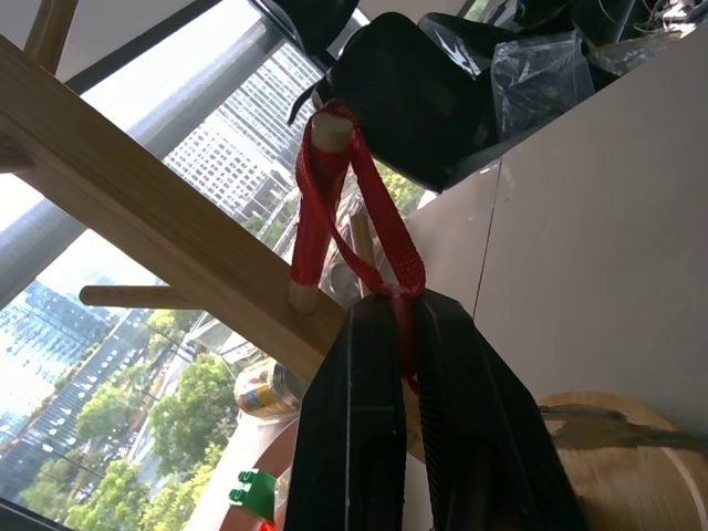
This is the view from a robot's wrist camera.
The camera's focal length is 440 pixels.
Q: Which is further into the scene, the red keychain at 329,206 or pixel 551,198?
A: Pixel 551,198
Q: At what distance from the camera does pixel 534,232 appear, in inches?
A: 15.1 inches
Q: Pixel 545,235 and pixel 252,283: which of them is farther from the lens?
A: Pixel 545,235
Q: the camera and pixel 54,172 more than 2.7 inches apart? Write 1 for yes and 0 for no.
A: 1
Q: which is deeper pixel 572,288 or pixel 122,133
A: Pixel 572,288
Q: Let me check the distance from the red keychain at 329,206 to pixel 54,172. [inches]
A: 3.0 inches
